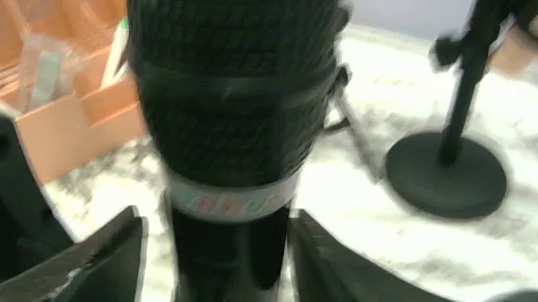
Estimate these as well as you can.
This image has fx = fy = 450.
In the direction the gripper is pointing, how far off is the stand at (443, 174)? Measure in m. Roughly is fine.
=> About 0.17 m
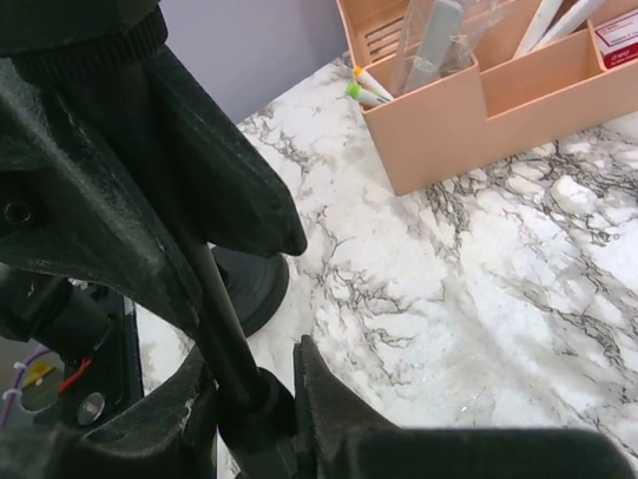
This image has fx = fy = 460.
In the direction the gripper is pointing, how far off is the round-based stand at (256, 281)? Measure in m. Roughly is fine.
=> About 0.18 m
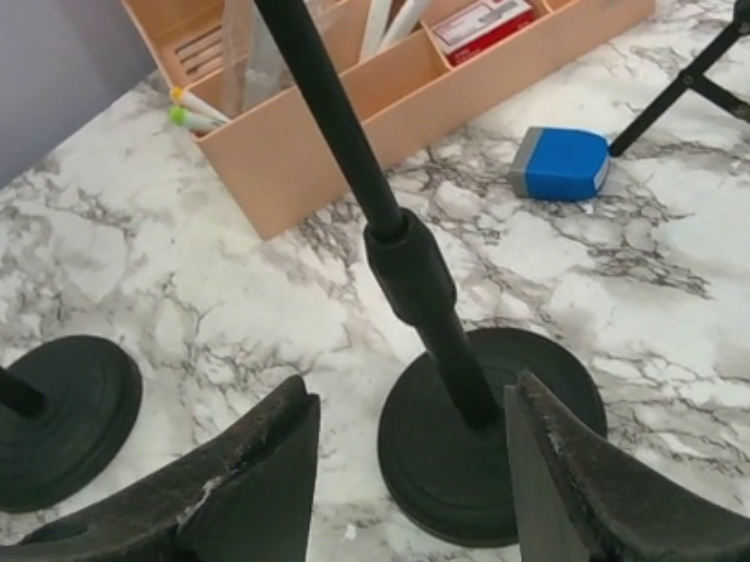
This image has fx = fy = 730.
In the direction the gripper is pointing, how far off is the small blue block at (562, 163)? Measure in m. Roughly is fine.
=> About 0.25 m
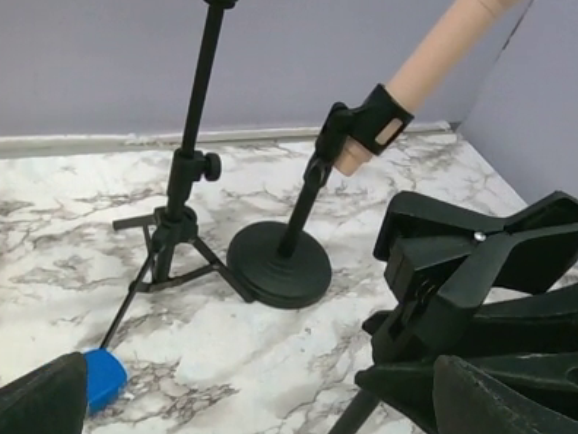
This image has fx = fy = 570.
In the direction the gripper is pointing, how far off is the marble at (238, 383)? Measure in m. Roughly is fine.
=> About 0.18 m
